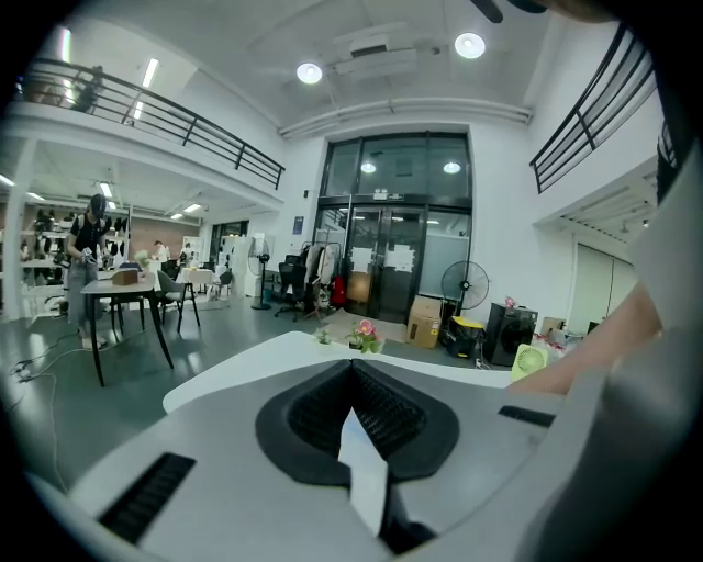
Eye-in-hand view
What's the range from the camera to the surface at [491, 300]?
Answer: Roughly 2.74 metres.
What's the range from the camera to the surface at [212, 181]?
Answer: Roughly 2.62 metres.
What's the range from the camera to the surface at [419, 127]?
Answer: Roughly 3.25 metres.
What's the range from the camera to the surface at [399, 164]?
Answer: Roughly 3.68 metres.
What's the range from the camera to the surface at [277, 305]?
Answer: Roughly 3.92 metres.
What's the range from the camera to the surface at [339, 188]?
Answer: Roughly 4.33 metres.
